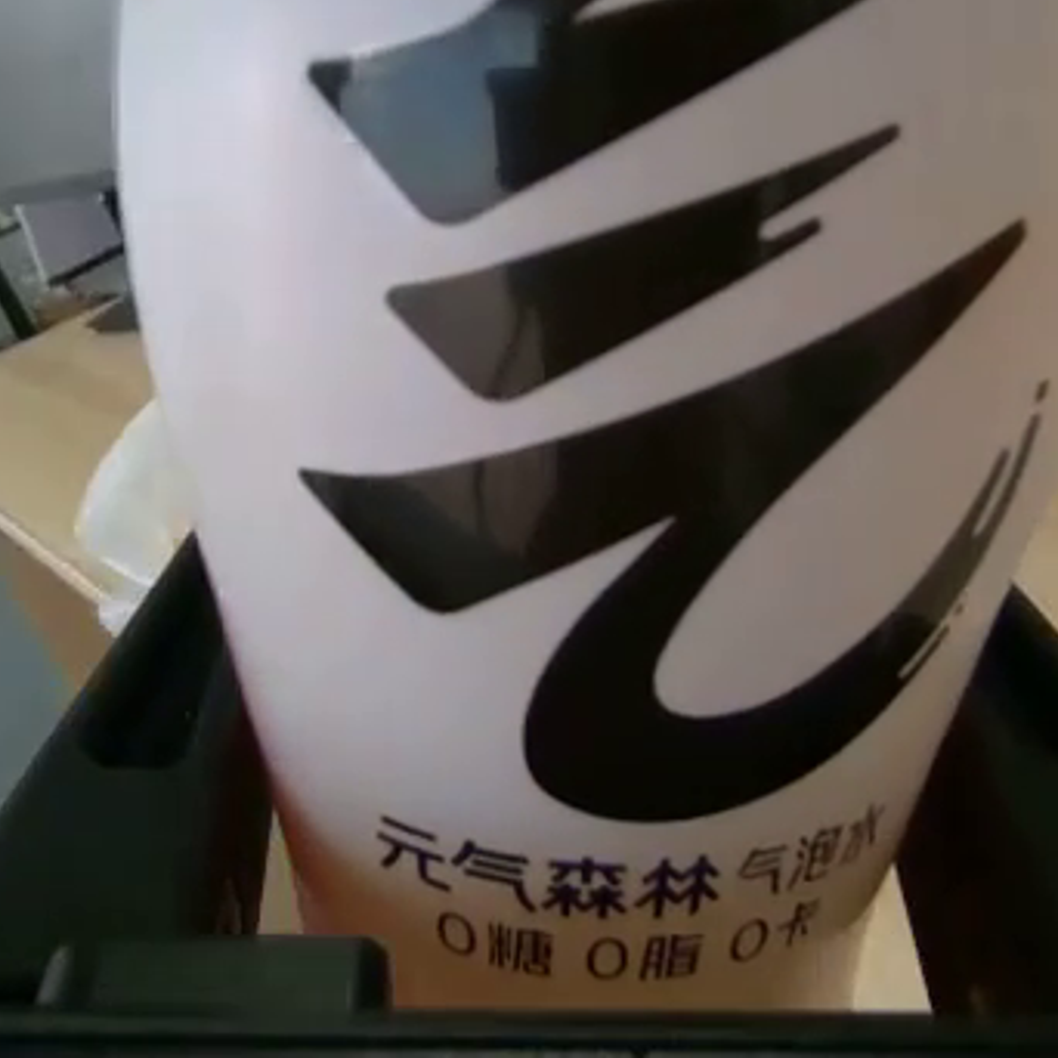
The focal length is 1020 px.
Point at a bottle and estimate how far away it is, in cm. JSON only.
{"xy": [629, 224], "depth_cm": 5.1}
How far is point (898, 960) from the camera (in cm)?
24.9
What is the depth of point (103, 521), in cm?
41.8
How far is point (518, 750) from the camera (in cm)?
6.9
